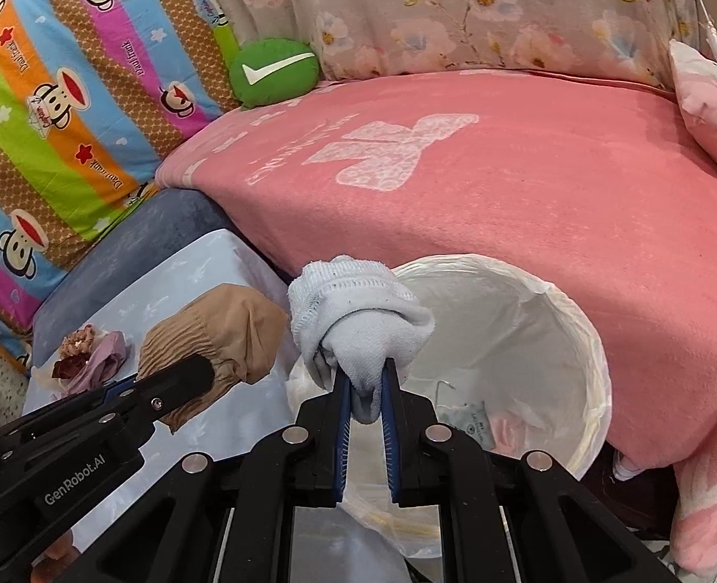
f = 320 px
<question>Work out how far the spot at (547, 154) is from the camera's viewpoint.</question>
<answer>13.6 inches.</answer>
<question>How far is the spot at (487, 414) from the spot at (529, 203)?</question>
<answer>11.4 inches.</answer>
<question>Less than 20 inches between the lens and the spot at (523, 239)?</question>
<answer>Yep.</answer>
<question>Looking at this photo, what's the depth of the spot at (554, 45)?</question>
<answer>19.8 inches.</answer>
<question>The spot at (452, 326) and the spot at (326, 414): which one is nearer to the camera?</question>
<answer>The spot at (326, 414).</answer>
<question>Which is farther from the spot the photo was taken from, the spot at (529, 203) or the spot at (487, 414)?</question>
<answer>The spot at (487, 414).</answer>
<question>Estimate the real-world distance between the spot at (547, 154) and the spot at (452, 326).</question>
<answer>10.3 inches.</answer>
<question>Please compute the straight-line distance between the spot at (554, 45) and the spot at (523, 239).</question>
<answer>26.5 inches.</answer>
